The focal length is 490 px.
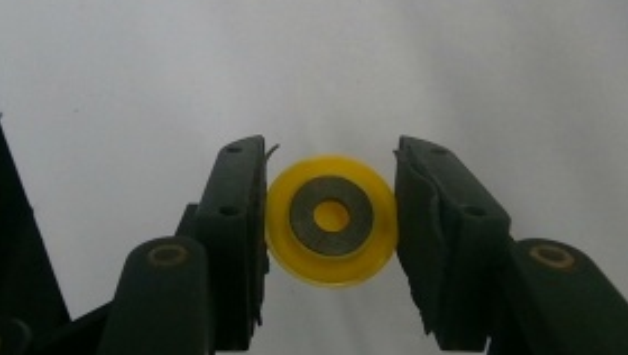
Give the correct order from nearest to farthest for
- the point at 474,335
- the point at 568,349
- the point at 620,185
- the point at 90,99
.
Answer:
the point at 568,349 < the point at 474,335 < the point at 620,185 < the point at 90,99

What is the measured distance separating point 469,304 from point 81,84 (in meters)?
0.15

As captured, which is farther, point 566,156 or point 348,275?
point 566,156

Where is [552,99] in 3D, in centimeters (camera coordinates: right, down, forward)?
(7.1, -2.3, 14.8)

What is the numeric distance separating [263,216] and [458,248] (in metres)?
0.03

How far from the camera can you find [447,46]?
0.15m

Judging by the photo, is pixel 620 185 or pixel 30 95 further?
pixel 30 95

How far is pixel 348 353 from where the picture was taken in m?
0.15

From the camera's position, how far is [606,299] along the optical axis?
0.206 ft

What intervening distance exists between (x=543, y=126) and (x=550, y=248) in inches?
3.37

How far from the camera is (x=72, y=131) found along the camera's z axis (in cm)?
16.6

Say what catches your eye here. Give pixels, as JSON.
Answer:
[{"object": "grey metal ring", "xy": [330, 223]}]

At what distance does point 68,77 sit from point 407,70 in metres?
0.12

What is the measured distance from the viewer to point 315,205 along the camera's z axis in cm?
9.0

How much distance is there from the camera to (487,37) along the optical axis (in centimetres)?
15.2

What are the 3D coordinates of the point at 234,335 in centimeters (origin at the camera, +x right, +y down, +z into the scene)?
(-1.3, 2.5, 7.8)

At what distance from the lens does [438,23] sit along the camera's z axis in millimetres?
154

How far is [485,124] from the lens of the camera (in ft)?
0.49
